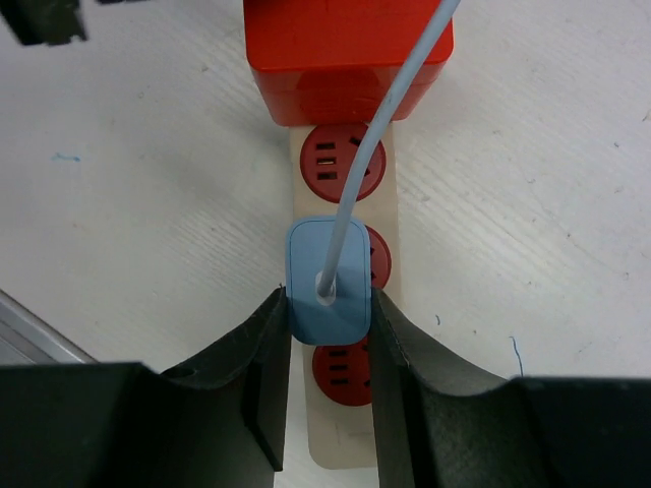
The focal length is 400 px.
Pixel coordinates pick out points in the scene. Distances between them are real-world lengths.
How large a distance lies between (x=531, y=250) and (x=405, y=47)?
13.1cm

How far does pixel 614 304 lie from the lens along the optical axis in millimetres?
196

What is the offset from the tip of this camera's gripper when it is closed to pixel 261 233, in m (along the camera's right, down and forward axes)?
(-0.036, -0.027, 0.057)

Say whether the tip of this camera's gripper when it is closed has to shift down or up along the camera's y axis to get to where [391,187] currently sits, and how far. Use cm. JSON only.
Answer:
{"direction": "up", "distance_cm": 4.5}

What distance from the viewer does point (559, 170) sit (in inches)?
7.64

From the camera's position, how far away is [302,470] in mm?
70

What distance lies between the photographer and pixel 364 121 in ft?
0.518

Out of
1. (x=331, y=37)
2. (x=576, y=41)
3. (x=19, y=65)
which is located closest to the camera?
(x=331, y=37)

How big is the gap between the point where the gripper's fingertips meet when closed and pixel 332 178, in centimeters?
5.1

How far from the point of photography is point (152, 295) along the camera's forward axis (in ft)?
0.698

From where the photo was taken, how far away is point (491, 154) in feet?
0.643

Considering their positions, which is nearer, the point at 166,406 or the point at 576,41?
the point at 166,406

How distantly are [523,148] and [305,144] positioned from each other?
0.109 meters

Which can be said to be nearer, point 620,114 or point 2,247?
point 620,114

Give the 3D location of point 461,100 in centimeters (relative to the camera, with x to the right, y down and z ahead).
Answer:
(6.3, -7.4, 19.6)

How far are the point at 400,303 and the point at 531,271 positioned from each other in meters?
0.067

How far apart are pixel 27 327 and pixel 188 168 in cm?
12.6

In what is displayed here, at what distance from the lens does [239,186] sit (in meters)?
0.206

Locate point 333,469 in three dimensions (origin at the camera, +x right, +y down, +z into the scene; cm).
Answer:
(0.0, 10.2, 18.4)

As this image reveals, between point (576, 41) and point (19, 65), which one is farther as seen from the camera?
point (19, 65)

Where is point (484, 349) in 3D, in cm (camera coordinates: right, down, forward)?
(7.6, 5.0, 20.2)

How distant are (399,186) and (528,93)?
7.7 centimetres

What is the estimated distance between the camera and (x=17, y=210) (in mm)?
216

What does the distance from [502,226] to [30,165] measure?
0.824ft

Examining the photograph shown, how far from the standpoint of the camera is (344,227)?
0.392ft

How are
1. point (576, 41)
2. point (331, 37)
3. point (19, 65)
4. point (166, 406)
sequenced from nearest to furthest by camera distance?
point (166, 406) < point (331, 37) < point (576, 41) < point (19, 65)

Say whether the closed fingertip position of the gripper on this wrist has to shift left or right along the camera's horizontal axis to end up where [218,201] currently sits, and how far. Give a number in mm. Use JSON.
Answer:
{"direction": "left", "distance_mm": 59}
